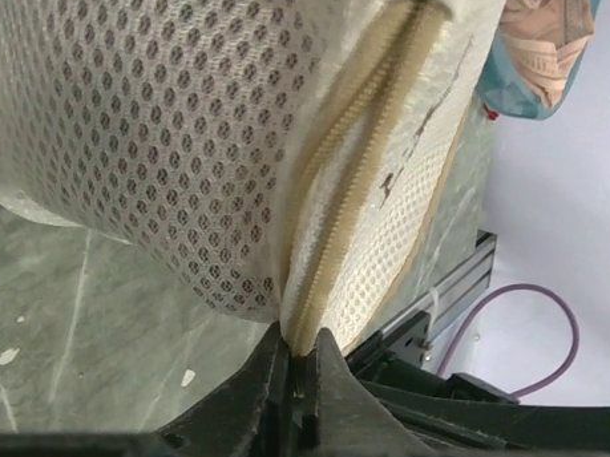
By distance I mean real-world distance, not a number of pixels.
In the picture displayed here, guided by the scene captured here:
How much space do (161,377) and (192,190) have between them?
19.9 centimetres

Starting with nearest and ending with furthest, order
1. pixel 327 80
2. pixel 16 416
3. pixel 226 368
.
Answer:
pixel 327 80
pixel 16 416
pixel 226 368

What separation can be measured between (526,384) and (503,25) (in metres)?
0.487

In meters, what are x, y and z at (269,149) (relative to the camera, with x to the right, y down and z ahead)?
(-0.007, -0.016, 0.117)

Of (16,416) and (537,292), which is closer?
(16,416)

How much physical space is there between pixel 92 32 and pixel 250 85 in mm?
34

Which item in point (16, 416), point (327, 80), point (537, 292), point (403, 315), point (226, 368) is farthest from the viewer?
point (537, 292)

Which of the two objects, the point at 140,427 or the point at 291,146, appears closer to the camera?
the point at 291,146

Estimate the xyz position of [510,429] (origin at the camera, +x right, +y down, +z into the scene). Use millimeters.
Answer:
(67, 65, 179)

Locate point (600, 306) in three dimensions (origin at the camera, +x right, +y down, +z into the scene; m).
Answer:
(0.332, 0.087, 0.624)

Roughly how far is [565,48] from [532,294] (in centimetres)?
33.1

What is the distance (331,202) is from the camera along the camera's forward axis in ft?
0.384

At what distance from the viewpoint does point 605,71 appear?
559mm

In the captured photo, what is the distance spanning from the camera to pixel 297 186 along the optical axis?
0.116 m

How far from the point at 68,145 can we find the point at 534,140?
0.581m

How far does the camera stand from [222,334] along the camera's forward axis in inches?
12.88

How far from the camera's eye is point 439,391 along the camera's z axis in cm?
45.3

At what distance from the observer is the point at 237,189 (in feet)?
0.396

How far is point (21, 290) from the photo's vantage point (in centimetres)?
22.2

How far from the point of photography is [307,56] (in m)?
0.112

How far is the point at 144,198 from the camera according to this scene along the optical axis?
128 mm

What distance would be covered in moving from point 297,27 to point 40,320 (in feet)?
0.581

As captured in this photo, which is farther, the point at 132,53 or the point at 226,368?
the point at 226,368
